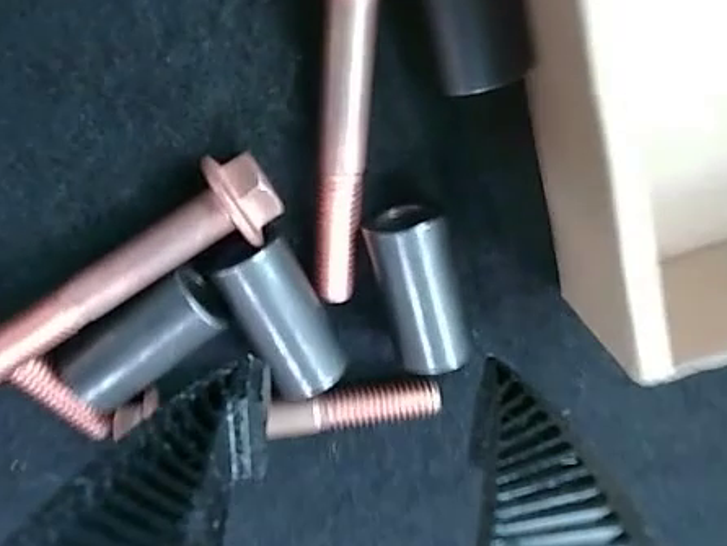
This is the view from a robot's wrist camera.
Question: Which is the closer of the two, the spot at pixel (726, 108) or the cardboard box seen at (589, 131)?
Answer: the cardboard box seen at (589, 131)

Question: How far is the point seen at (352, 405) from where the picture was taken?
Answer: 7.2 inches

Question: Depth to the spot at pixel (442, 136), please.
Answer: 6.6 inches

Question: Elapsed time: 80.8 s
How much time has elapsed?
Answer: 80.8 s

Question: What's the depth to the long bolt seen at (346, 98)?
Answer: 5.9 inches

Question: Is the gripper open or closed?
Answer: The gripper is open.

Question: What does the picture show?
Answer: Copper-coloured bolts and dark grey metal sleeves lie scattered on a dark surface beside a pale box, with two ridged gripper fingers in the foreground.

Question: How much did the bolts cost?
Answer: The photo can't tell.

